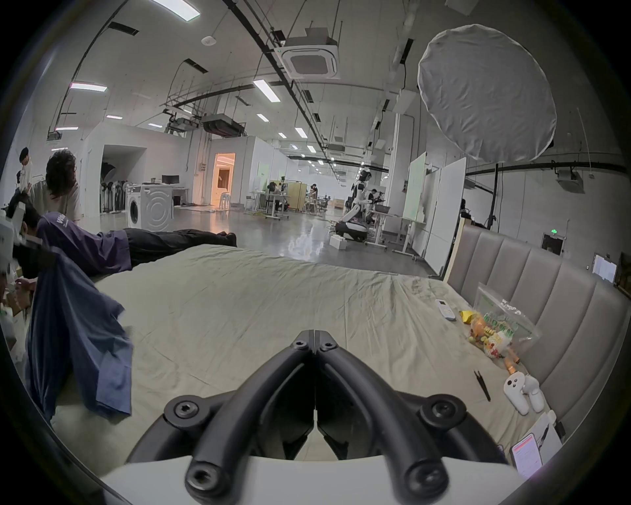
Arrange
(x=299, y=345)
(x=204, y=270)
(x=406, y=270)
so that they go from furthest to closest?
(x=406, y=270)
(x=204, y=270)
(x=299, y=345)

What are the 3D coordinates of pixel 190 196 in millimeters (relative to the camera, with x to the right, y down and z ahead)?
(-4903, -2200, 6061)

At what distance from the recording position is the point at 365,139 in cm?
653.0

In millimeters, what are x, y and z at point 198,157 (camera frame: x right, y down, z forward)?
(-4633, -3743, 5806)

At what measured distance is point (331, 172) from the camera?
268.52 inches

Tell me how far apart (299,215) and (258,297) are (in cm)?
630.3

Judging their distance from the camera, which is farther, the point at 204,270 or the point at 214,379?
the point at 204,270

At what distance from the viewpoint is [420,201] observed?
10.782 ft

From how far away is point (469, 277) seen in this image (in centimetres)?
69.7

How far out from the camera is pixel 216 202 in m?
6.592

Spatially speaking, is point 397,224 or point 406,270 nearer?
point 406,270

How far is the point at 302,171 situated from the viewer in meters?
6.927

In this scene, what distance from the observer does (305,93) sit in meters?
5.056

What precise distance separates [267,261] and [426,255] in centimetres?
313.4

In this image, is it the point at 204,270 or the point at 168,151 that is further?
the point at 168,151

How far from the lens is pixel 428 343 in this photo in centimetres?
43.7

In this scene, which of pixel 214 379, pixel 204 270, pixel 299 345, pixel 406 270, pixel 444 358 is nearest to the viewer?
pixel 299 345

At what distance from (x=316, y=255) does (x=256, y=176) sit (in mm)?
5520

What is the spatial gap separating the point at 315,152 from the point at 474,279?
7.699 metres

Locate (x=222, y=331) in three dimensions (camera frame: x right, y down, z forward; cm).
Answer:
(-23.1, 19.4, 39.8)

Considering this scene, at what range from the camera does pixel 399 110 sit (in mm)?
3739

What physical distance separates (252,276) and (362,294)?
44.2 cm

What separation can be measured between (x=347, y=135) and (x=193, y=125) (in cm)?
627.5
